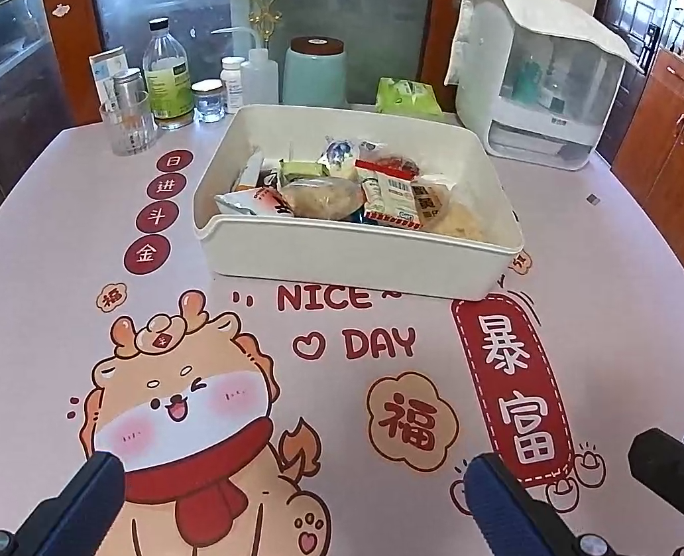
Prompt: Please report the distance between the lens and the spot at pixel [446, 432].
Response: 31.7 centimetres.

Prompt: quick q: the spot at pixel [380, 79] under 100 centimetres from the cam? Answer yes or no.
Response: Yes.

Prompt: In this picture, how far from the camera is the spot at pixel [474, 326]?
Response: 39.8 centimetres.

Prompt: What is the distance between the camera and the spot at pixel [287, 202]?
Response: 39.5 centimetres.

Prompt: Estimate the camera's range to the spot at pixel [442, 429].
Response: 31.9 centimetres.

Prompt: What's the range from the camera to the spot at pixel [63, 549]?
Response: 5.6 centimetres.

